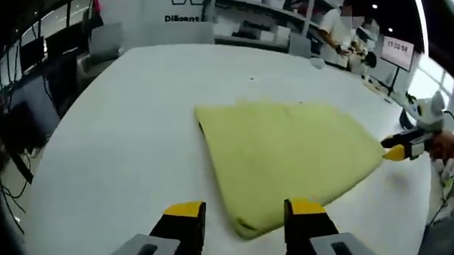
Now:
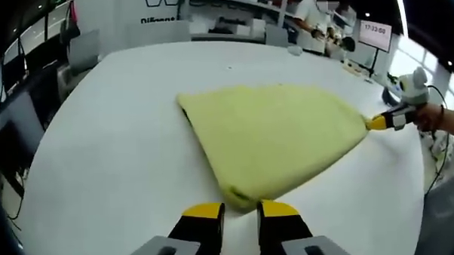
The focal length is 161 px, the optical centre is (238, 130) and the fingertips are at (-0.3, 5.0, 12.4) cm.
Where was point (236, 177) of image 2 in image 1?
[244, 205]
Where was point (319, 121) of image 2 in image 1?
[336, 148]
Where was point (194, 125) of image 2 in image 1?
[209, 142]
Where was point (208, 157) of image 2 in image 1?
[219, 181]
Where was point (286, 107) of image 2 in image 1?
[305, 130]
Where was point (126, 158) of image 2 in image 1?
[137, 166]
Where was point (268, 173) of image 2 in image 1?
[278, 204]
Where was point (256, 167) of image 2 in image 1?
[267, 197]
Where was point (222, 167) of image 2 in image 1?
[231, 192]
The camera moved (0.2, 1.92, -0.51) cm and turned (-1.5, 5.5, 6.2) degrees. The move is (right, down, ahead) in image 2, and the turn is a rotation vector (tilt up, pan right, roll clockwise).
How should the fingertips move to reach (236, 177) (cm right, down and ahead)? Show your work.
Same point in image 1: (244, 205)
Lens distortion: too large to triangulate
Estimated depth ≈ 14.2 cm
Right of the camera ≈ -0.2 cm
Down from the camera ≈ 4.3 cm
From the fingertips = (right, down, depth) - fingertips = (-0.2, 4.3, 14.2) - (-0.3, 5.0, 12.4) = (0.1, -0.7, 1.8) cm
If I closed now, would that point be between the fingertips? no
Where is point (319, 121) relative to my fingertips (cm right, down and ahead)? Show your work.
Same point in image 1: (336, 148)
Lens distortion: too large to triangulate
Estimated depth ≈ 25.1 cm
Right of the camera ≈ 13.8 cm
Down from the camera ≈ -1.6 cm
From the fingertips = (right, down, depth) - fingertips = (13.8, -1.6, 25.1) - (-0.3, 5.0, 12.4) = (14.1, -6.6, 12.7) cm
If I closed now, would that point be between the fingertips? no
